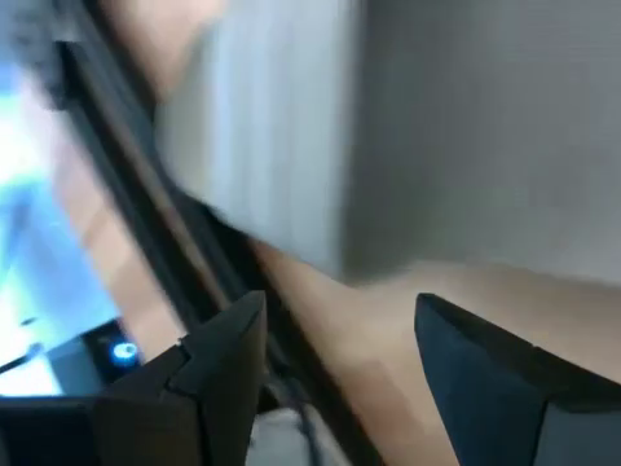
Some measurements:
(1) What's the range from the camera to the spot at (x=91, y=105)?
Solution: 26.4 centimeters
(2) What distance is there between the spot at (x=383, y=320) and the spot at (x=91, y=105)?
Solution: 22.3 centimeters
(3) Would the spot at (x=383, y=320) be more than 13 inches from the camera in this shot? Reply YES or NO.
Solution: NO
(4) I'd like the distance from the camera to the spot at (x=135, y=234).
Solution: 27.1 centimeters
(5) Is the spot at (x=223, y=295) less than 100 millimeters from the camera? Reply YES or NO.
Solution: NO
